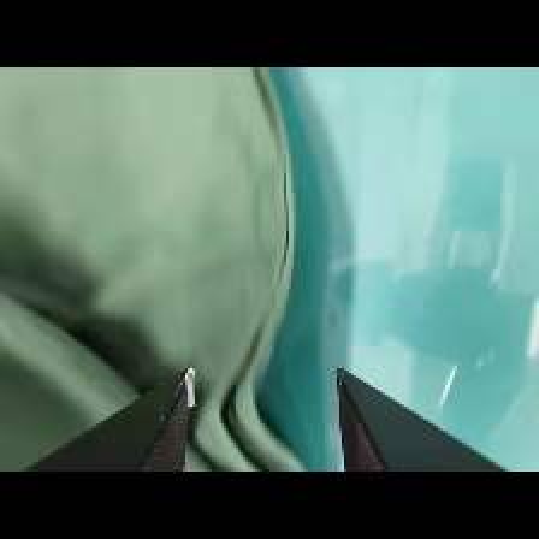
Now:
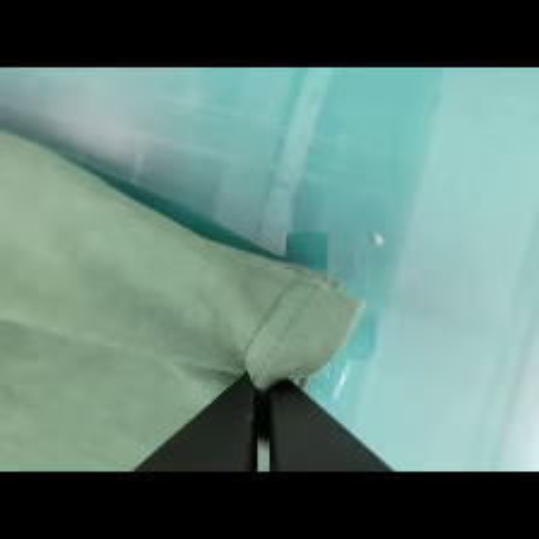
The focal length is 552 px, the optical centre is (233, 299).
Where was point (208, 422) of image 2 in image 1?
on the gripper
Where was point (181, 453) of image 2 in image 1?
on the gripper
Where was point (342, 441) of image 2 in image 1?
on the gripper
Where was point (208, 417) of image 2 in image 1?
on the gripper
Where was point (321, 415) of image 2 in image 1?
on the gripper
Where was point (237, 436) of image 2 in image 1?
on the gripper
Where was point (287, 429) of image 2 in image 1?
on the gripper
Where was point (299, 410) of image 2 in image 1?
on the gripper
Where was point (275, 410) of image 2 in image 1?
on the gripper
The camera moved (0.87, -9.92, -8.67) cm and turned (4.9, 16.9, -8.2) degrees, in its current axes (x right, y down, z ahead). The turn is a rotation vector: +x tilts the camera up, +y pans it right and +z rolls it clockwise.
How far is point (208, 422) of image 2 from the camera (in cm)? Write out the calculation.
Same point in image 1: it moves with the camera, so can't triangulate
Estimated depth ≈ 12.7 cm
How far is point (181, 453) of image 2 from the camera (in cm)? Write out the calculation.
Same point in image 1: it moves with the camera, so can't triangulate
Estimated depth ≈ 11.1 cm
